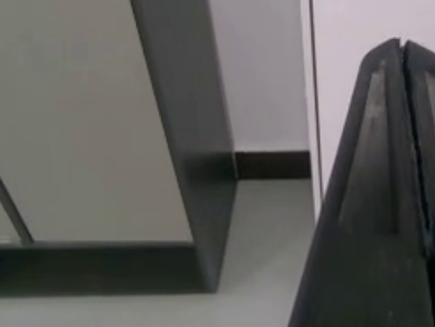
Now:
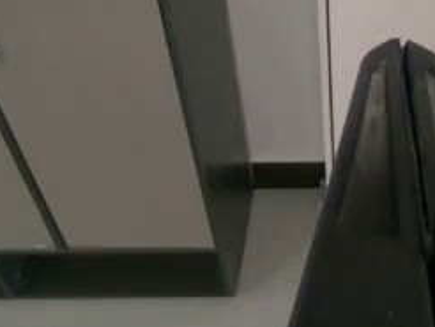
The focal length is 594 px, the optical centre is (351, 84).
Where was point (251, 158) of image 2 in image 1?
[235, 147]
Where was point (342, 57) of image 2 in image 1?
[326, 32]
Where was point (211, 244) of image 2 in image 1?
[189, 238]
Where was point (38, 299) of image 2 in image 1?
[6, 298]
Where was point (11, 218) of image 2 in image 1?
out of view
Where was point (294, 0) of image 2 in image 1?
out of view
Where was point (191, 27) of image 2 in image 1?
out of view
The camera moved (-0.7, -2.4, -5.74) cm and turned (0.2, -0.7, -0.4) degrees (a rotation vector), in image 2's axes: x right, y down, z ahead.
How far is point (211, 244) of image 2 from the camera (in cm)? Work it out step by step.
Same point in image 1: (189, 238)
Lens distortion: small
With the camera's turn undone = (189, 238) rotated by (-0.2, 0.7, 0.4) degrees = (196, 239)
Shift in x = 196 − 211 = -15 px
Pixels from centre = 196 − 351 = -155 px
Depth = (focal length × move right − pixels from centre × move ahead) / shift = (594 × (-0.7) − (-155) × (-5.74)) / (-15) = (-415.8 − 889.7) / (-15) = -1305.5 / (-15) = 87.0 cm
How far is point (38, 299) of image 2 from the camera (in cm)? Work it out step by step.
Same point in image 1: (6, 298)
Lens distortion: small
With the camera's turn undone = (6, 298) rotated by (-0.2, 0.7, 0.4) degrees = (14, 296)
Shift in x = 14 − 38 = -24 px
Pixels from centre = 14 − 351 = -337 px
Depth = (focal length × move right − pixels from centre × move ahead) / shift = (594 × (-0.7) − (-337) × (-5.74)) / (-24) = (-415.8 − 1934.38) / (-24) = -2350.18 / (-24) = 97.9 cm
